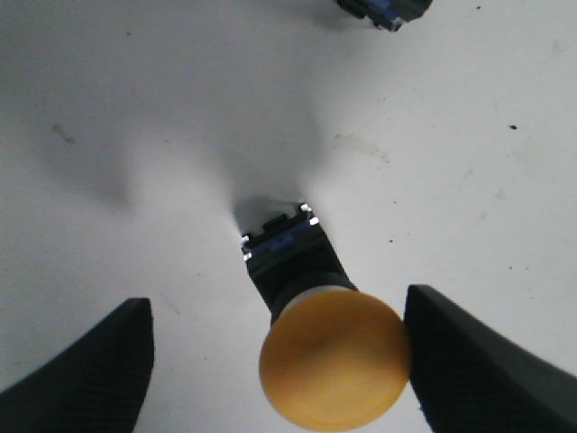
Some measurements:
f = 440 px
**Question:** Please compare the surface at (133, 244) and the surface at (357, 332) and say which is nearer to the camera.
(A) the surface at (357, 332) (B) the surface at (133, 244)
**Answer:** A

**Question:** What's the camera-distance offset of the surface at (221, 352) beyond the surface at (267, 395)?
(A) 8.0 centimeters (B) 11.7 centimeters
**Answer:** A

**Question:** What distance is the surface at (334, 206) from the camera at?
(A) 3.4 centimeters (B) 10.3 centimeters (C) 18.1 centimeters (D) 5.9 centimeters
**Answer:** C

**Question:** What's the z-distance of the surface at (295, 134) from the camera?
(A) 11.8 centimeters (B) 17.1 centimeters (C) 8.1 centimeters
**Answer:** B

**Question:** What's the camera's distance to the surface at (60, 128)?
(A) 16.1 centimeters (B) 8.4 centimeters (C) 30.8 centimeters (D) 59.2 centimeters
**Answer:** A

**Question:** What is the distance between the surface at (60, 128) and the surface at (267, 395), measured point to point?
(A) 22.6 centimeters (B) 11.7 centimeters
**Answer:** B

